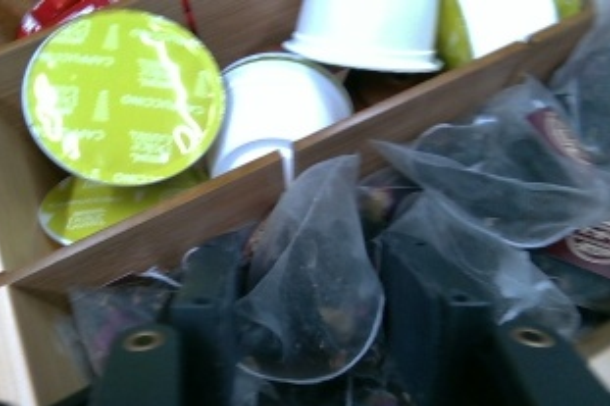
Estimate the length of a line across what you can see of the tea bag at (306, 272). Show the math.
Physical size ~ 4.7 cm
Opposite edges: (296, 179), (318, 380)
Size in pixels = sqrt((318 - 296)**2 + (380 - 179)**2) = 202 px
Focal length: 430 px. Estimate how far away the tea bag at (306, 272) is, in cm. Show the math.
Distance from the camera = focal length * physical size / size in pixels = 430 * 4.7 / 202 = 10.0 cm
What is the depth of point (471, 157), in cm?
10.2
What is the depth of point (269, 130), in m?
0.12
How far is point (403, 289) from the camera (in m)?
0.08
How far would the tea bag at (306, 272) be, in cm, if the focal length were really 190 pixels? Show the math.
Distance from the camera = focal length * physical size / size in pixels = 190 * 4.7 / 202 = 4.4 cm
